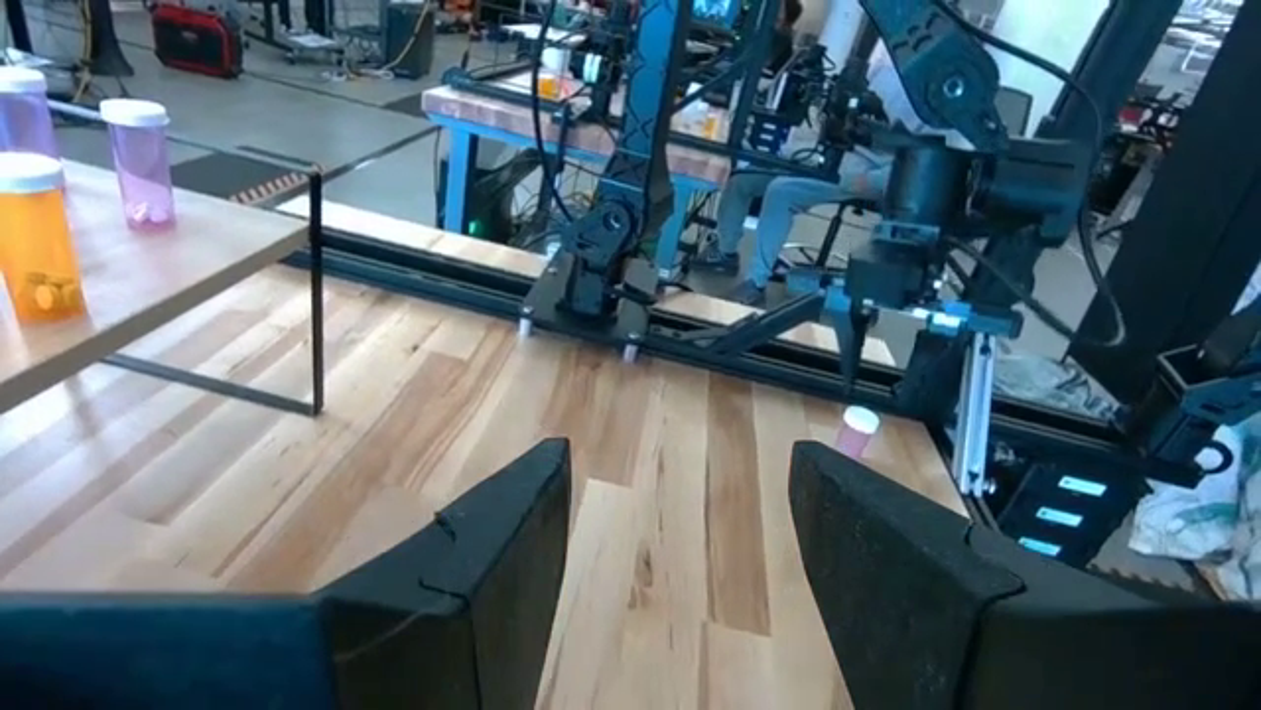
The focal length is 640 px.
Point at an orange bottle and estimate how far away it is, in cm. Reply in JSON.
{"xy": [36, 245], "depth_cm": 25.0}
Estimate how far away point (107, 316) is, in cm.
27.2
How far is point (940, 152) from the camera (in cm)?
44.4
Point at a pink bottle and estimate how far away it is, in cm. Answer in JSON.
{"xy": [138, 119], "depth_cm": 32.4}
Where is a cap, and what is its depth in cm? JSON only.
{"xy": [32, 85], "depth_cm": 33.1}
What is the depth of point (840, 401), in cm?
64.7
